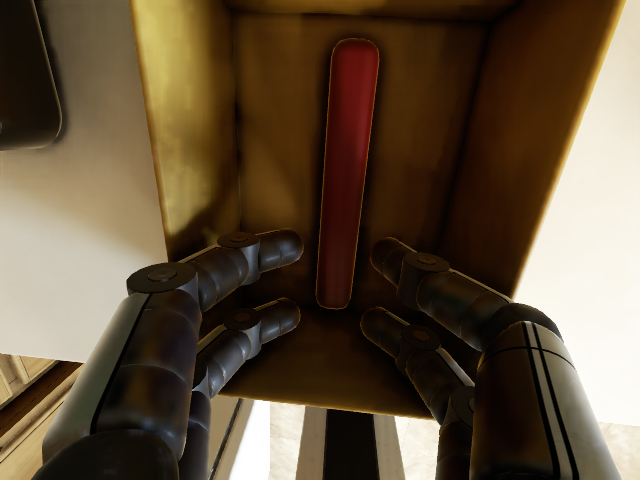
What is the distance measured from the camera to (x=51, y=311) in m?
0.20

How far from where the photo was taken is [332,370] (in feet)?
0.45

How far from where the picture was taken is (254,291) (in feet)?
0.59

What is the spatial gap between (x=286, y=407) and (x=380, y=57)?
1.69 meters

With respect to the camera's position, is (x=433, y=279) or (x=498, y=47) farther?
(x=498, y=47)

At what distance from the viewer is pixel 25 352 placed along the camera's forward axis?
222mm

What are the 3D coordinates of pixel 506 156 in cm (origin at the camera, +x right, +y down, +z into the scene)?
(6.7, -3.0, 10.2)

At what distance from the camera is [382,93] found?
134mm

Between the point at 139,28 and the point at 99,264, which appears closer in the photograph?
the point at 139,28

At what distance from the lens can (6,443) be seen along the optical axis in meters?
0.50

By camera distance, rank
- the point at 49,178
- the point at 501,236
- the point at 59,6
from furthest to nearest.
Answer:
1. the point at 49,178
2. the point at 59,6
3. the point at 501,236

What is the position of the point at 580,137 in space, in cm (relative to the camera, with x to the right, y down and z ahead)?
(12.6, -5.0, 13.7)

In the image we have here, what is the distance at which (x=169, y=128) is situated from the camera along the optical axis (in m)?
0.09

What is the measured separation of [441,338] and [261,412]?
1305mm

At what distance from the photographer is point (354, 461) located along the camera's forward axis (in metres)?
0.73

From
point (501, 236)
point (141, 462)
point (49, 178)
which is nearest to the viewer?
point (141, 462)

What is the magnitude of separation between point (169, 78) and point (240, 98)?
5.7cm

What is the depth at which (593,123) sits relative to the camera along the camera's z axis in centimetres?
13.4

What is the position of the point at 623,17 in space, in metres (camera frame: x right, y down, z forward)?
(0.128, -0.094, 0.119)

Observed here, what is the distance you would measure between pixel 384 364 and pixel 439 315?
2.57 inches

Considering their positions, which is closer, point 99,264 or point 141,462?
point 141,462

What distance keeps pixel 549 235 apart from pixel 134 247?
0.24m

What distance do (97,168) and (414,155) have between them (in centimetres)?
17.6
